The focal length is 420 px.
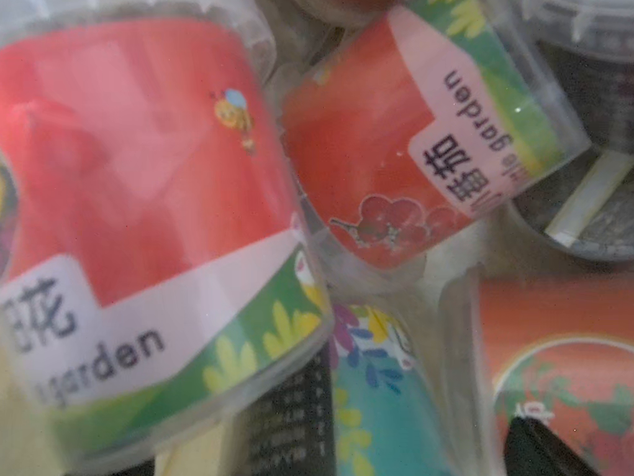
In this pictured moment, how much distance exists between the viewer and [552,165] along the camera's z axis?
0.10 metres

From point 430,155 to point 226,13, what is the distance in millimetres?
59

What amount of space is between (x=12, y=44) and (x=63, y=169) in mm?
20

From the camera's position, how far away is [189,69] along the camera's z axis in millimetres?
78

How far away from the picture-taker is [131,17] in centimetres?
7.2

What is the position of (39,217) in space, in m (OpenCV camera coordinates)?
(-0.045, -0.003, 0.069)

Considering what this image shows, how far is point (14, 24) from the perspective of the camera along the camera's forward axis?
0.07 meters

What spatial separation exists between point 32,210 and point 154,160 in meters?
0.02

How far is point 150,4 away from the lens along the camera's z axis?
0.244ft

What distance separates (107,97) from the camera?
0.229ft

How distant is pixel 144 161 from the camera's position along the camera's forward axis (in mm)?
72

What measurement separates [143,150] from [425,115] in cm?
6.6

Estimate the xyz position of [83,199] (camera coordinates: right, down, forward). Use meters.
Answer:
(-0.038, -0.006, 0.069)

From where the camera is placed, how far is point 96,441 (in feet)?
0.24

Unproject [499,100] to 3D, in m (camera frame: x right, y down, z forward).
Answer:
(0.043, -0.030, 0.095)

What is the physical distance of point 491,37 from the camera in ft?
0.29
